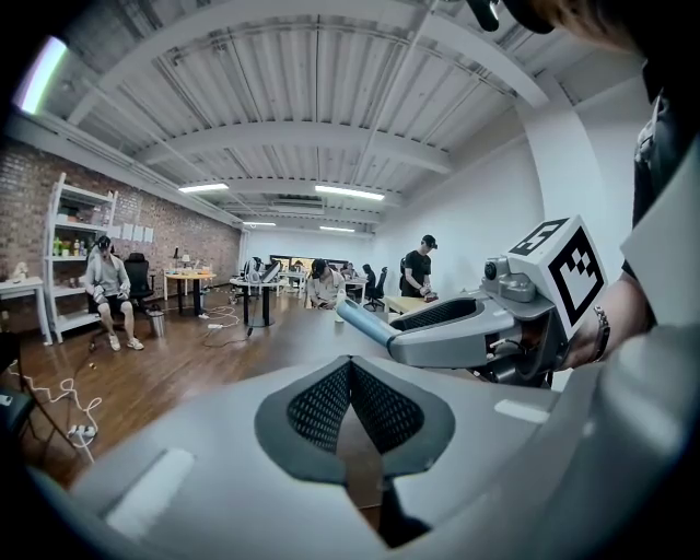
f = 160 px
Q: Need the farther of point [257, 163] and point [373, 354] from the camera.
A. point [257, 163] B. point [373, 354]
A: A
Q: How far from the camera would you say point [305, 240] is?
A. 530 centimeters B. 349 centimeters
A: A
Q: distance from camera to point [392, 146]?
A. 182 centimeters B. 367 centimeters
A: A
